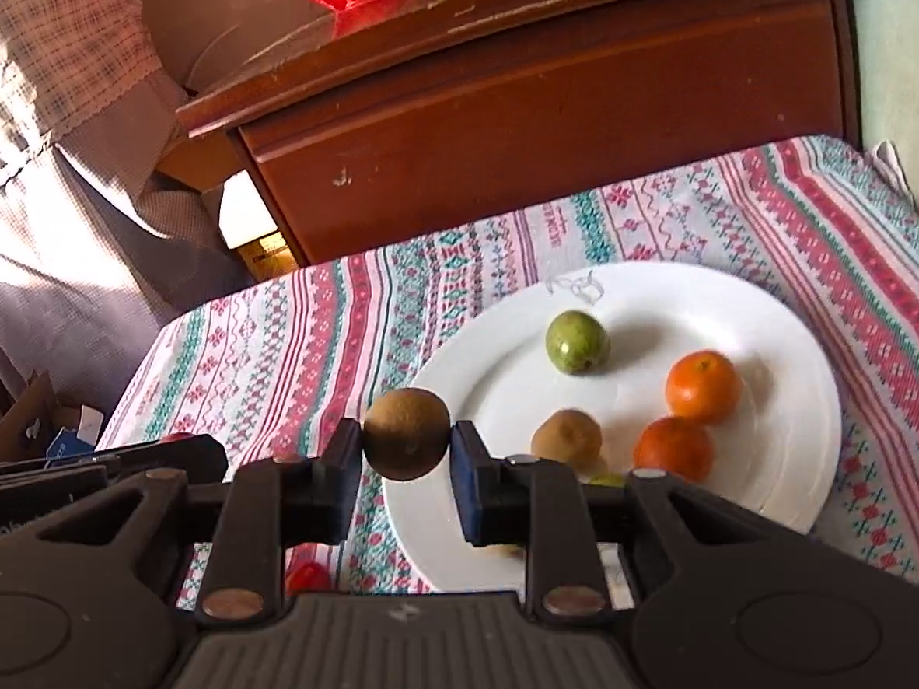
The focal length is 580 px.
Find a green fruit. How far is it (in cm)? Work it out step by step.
Pixel: (576, 341)
Edges: (577, 309), (577, 375)
Size in pixels = 375 - 309 = 66 px
Actual size: about 3.0 cm
Depth = focal length * actual size / size in pixels = 580 * 3.0 / 66 = 26.4 cm
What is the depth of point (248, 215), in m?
0.595
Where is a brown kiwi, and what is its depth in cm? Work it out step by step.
Pixel: (406, 432)
Edges: (405, 388), (405, 481)
Size in pixels = 481 - 388 = 93 px
Actual size: about 2.3 cm
Depth = focal length * actual size / size in pixels = 580 * 2.3 / 93 = 14.3 cm
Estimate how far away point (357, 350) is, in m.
0.361
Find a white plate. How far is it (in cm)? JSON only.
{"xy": [791, 350], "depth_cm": 21.3}
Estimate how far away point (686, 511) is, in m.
0.076
